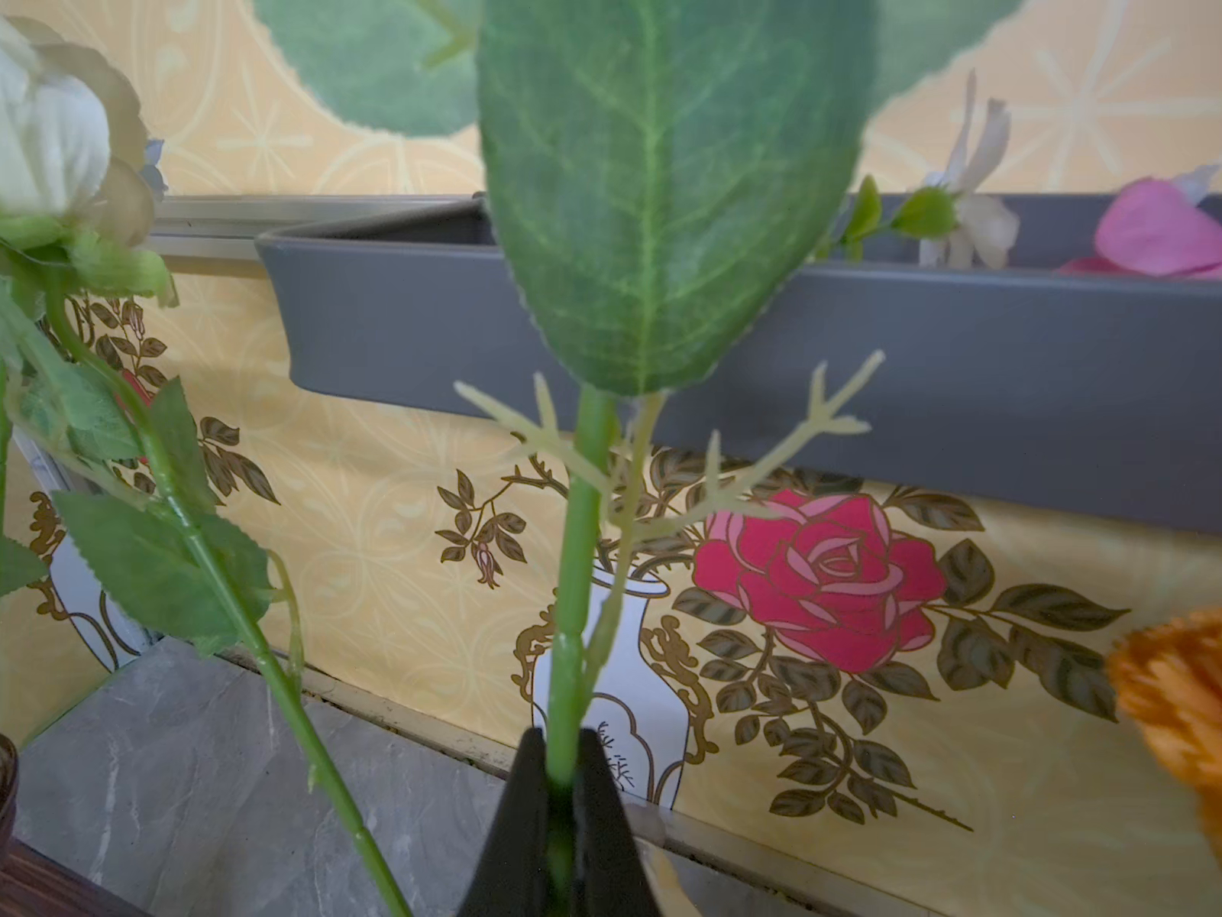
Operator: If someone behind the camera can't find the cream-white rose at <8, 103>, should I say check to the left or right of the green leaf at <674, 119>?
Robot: left
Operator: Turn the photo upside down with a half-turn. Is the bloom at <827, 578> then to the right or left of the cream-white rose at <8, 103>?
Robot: left
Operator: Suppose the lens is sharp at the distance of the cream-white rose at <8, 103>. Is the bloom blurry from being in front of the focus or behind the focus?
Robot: behind the focus
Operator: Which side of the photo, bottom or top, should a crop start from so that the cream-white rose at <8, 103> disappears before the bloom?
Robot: top
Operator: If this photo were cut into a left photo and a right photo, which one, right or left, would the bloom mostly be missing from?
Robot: left
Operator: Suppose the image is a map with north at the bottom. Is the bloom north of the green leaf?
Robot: yes
